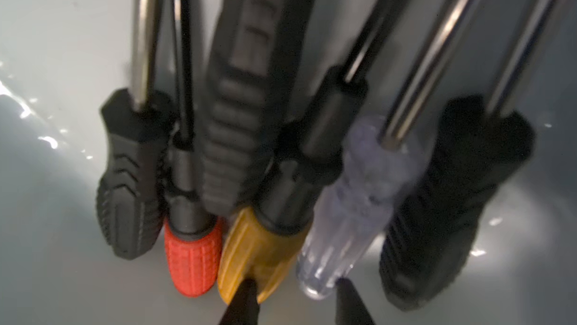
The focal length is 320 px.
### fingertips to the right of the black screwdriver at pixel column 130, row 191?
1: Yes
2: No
1

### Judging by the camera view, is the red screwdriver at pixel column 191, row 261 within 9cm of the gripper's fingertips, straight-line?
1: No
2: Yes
2

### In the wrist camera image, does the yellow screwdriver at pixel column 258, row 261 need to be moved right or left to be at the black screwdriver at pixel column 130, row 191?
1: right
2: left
2

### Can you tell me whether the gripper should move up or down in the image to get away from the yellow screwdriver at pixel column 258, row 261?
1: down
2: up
1

